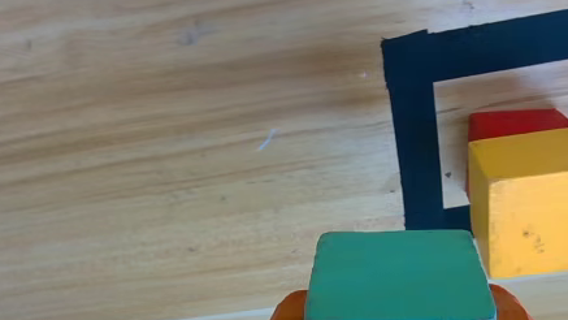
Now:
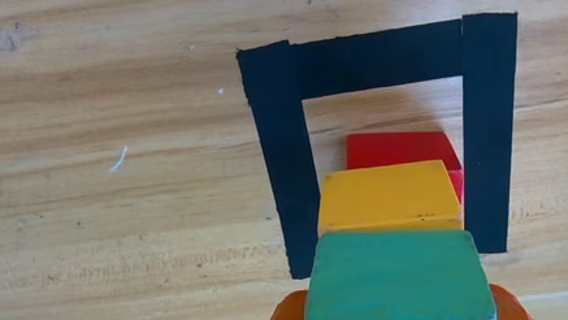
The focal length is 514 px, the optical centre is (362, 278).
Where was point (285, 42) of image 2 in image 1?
[424, 31]
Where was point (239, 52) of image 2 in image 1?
[384, 41]
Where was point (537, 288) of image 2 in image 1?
out of view
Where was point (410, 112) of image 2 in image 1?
[528, 91]
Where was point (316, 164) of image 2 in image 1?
[440, 141]
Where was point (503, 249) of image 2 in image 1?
out of view
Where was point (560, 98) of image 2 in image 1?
out of view
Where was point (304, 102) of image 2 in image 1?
[435, 84]
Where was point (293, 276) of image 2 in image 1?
hidden
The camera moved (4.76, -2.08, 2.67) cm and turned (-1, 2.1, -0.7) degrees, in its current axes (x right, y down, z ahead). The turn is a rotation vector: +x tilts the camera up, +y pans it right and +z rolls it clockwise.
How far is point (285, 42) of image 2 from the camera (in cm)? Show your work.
In image 1: (424, 31)
Lens distortion: small
Without the rotation = (424, 31) rotated by (1, -2.1, 0.7) degrees = (408, 22)
Shift in x = 408 - 285 = 123 px
Pixels from centre = 408 - 362 = 46 px
Depth = (focal length * move right - pixels from centre * move ahead) / shift = (514 * 4.76 - 46 * 2.67) / 123 = (2446.64 - 122.82) / 123 = 2323.82 / 123 = 18.9 cm
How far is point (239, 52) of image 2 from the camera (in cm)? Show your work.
In image 1: (384, 41)
Lens distortion: small
Without the rotation = (384, 41) rotated by (1, -2.1, 0.7) degrees = (368, 30)
Shift in x = 368 - 239 = 129 px
Pixels from centre = 368 - 362 = 6 px
Depth = (focal length * move right - pixels from centre * move ahead) / shift = (514 * 4.76 - 6 * 2.67) / 129 = (2446.64 - 16.02) / 129 = 2430.62 / 129 = 18.8 cm
